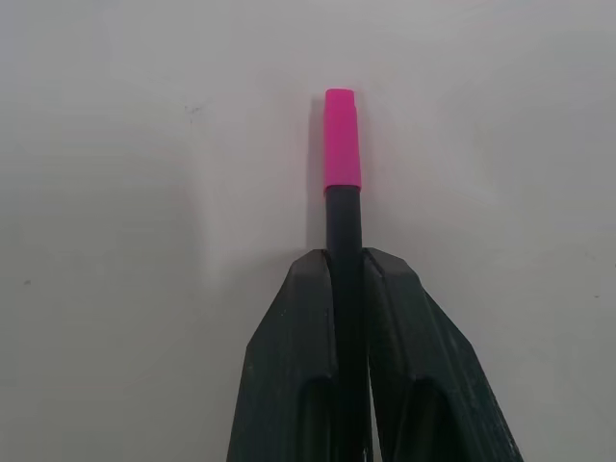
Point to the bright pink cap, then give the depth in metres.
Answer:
(342, 138), 0.104 metres

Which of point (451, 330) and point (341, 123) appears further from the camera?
point (341, 123)

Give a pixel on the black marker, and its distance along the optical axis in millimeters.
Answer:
(344, 226), 95 millimeters

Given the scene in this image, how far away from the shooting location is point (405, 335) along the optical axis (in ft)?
0.208

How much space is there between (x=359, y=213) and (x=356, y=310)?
2.6 cm

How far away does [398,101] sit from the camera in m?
0.130

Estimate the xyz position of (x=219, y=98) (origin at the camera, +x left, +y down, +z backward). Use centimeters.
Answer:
(2.9, -4.4, -12.4)

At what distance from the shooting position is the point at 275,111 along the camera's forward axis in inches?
4.89

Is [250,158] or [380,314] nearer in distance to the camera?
[380,314]

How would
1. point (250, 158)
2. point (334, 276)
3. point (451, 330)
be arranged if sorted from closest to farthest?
point (451, 330), point (334, 276), point (250, 158)

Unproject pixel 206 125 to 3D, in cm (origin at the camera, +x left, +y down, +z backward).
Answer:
(3.2, -3.4, -12.1)

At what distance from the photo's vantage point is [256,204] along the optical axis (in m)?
0.114

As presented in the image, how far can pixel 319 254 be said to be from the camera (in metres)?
0.094

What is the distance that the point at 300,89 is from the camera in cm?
12.8

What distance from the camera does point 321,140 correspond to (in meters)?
0.122

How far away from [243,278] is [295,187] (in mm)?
32

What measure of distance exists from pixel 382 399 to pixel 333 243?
3.8 cm

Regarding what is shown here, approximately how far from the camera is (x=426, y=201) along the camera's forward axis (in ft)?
0.392

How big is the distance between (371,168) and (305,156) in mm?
21
